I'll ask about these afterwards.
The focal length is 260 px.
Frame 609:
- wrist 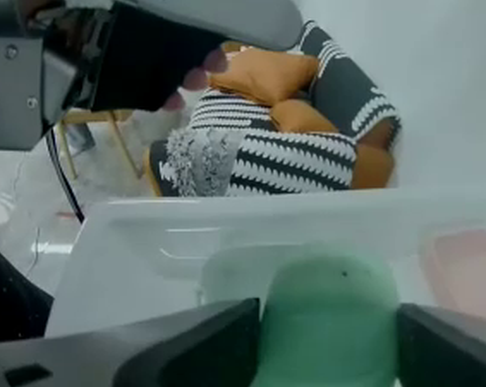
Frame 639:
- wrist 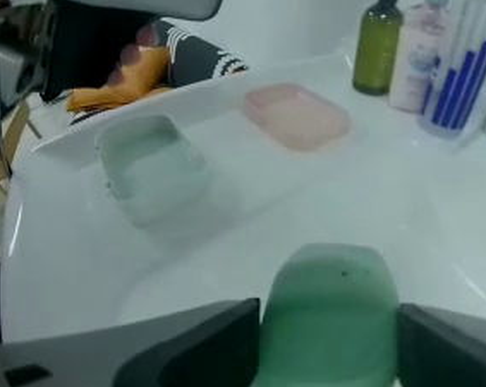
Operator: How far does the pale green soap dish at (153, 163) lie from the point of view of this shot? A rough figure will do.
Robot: Approx. 23 centimeters.
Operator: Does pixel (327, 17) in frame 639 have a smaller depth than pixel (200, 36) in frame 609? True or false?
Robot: False.
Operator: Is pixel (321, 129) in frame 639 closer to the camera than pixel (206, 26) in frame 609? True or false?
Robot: False.
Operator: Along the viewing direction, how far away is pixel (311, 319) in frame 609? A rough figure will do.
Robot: Approx. 8 centimeters.
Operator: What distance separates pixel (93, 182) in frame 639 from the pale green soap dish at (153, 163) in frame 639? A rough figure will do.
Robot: Approx. 6 centimeters.
